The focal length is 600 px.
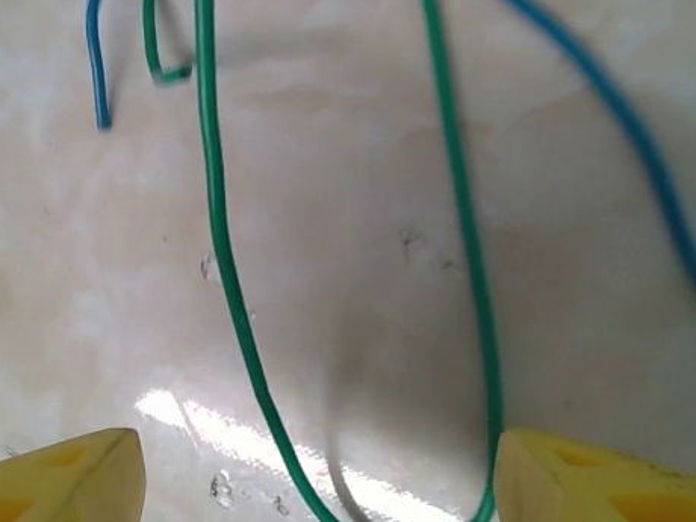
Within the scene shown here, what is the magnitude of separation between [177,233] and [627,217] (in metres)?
0.103

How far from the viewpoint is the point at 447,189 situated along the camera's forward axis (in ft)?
0.428

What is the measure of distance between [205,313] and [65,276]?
0.148ft

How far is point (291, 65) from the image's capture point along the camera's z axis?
14.0cm

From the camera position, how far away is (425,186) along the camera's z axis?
132mm

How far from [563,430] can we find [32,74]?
0.165 metres

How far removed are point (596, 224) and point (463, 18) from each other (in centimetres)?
5.2

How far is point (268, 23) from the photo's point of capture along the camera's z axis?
14.2cm

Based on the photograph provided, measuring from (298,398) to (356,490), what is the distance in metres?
0.024

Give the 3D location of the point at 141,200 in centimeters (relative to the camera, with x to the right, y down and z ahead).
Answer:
(-5.4, -1.6, 15.3)

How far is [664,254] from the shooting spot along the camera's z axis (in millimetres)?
118

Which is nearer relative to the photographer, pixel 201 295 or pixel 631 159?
pixel 631 159

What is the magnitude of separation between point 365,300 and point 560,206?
0.151 ft

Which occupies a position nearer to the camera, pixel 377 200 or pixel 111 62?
pixel 377 200

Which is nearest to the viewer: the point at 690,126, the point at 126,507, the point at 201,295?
the point at 126,507

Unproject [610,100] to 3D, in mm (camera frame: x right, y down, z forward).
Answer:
(53, -32, 120)

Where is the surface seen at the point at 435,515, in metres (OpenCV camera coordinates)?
(0.019, 0.055, 0.132)

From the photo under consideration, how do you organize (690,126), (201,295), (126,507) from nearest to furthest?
(126,507) < (690,126) < (201,295)

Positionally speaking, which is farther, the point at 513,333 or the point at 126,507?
the point at 513,333

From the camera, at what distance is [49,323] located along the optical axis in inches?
6.40

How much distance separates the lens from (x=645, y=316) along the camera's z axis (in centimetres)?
12.0

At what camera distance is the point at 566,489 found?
0.240ft

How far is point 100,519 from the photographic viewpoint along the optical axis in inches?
3.09
